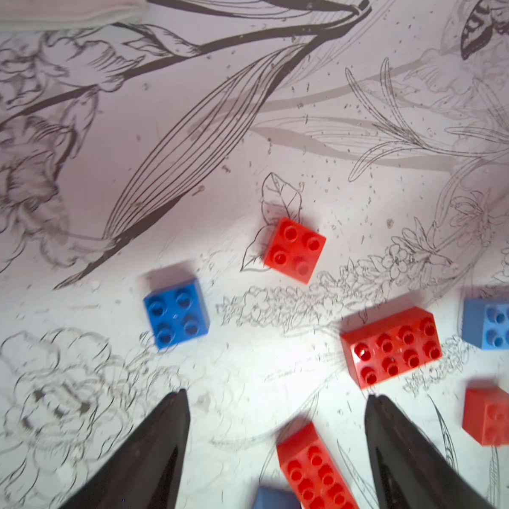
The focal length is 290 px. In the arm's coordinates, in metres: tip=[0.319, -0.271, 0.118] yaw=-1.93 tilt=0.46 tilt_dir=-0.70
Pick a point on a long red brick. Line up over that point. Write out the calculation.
Long red brick: pixel (314, 467)
Going straight down, the gripper lands at: (254, 319)
Gap right in the image ≈ 0.039 m
Gap up in the image ≈ -0.091 m
Image right, in the arm's axes = (cos(yaw), sin(yaw)) = (cos(-1.93), sin(-1.93)) = (-0.352, -0.936)
Image up, in the arm's axes = (-sin(yaw), cos(yaw)) = (0.936, -0.352)
Move = gap right * image right + gap up * image up = 0.039 * (-0.352, -0.936) + (-0.091) * (0.936, -0.352) = (-0.099, -0.004) m
Target = tip + move = (0.319, -0.271) + (-0.099, -0.004) = (0.220, -0.275) m
Length of the move = sqrt((-0.099)^2 + (-0.004)^2) = 0.099 m
Lined up to begin with (within 0.02 m)? 0.099 >= 0.02, so no
